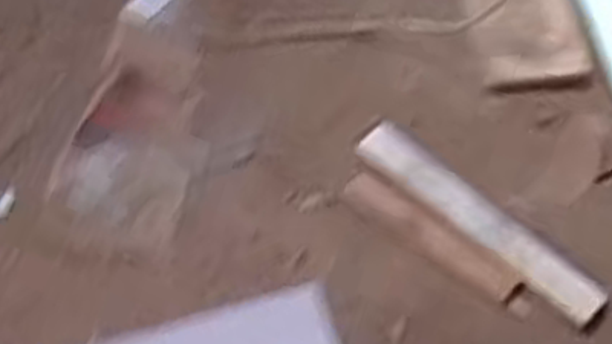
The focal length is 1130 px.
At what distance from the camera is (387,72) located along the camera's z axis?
5.360ft

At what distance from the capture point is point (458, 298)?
4.838 feet

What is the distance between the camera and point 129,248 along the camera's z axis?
4.909 ft

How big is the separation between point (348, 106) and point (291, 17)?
0.714 ft

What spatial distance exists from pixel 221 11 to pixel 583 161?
0.602 m

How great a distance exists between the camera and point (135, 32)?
175.5 centimetres

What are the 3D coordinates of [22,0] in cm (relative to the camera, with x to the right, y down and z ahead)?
(-45.7, -27.6, 179.1)

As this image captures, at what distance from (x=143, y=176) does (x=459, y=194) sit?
16.97 inches

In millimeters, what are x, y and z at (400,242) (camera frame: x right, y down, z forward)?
(125, 94, 1514)

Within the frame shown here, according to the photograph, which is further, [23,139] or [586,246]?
[23,139]

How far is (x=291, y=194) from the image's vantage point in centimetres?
152.9

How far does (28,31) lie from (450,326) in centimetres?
82.6

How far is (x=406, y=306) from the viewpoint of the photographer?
1.465 meters

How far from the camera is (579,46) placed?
5.479 ft

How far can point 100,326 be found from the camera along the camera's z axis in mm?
1495

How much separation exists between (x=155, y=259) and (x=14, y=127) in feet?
1.363

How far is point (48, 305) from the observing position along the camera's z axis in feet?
4.887

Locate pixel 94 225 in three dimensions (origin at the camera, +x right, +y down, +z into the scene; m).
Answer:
(-0.282, 0.071, 1.489)

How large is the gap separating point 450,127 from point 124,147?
0.458 meters

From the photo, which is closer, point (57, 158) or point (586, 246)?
point (586, 246)
